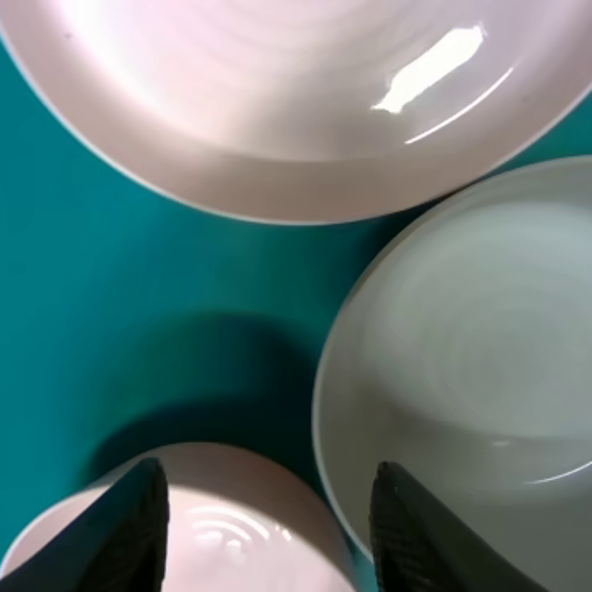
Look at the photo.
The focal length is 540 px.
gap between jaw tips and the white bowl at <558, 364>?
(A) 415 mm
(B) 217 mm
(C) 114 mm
(C)
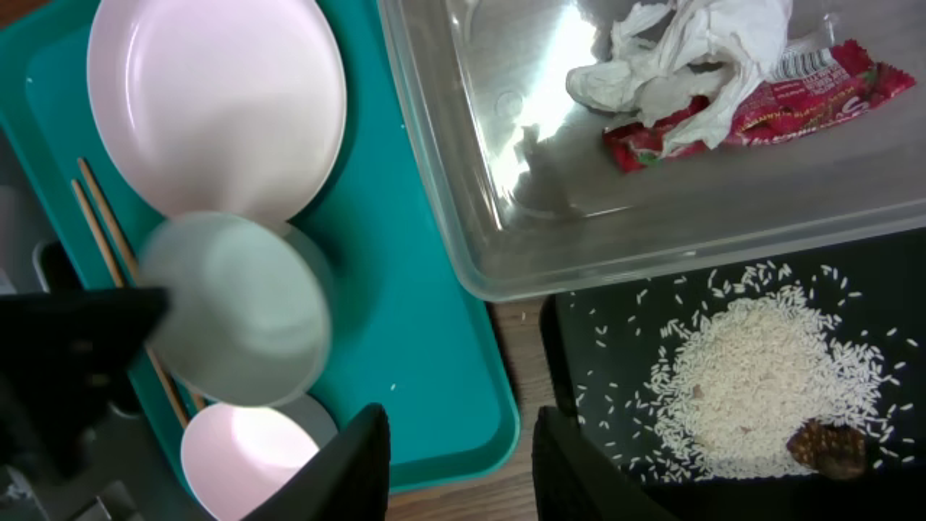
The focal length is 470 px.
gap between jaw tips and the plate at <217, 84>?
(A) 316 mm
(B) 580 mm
(A)
